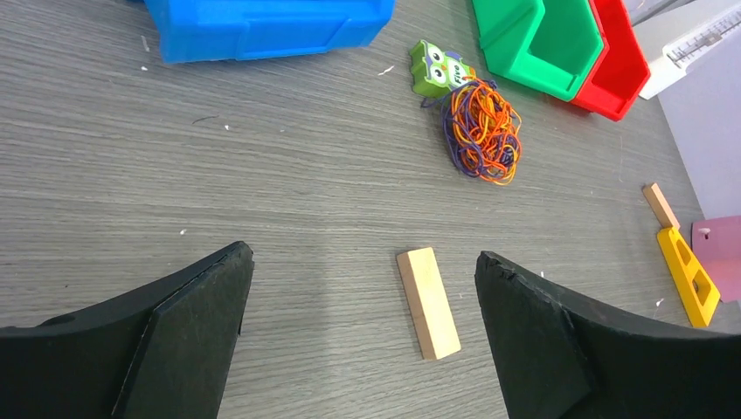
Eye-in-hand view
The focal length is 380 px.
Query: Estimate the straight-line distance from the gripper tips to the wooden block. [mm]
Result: 128 millimetres.
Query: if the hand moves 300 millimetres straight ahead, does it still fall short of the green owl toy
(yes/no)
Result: No
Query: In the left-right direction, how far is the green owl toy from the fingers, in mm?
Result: Roughly 70 millimetres right.
